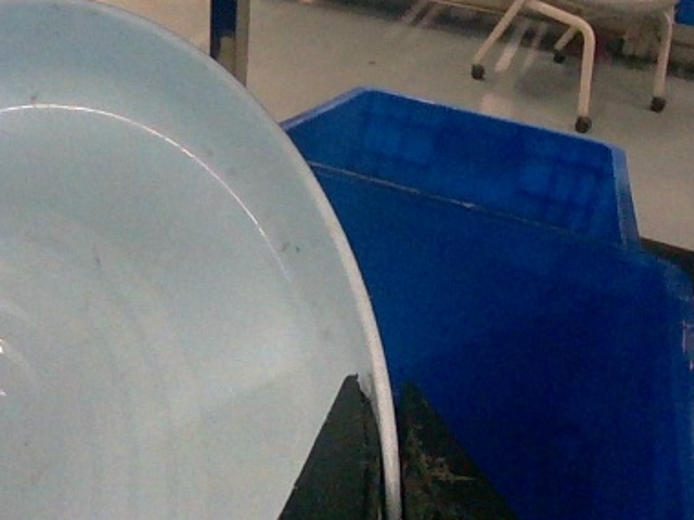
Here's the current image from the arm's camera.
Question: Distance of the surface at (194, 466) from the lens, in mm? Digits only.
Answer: 116

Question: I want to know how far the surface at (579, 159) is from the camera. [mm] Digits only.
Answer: 896

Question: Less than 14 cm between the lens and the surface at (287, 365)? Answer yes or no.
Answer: Yes.

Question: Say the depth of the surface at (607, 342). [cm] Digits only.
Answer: 49

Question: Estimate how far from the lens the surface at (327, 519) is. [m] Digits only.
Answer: 0.07

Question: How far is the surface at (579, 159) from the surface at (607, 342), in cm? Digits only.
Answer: 46

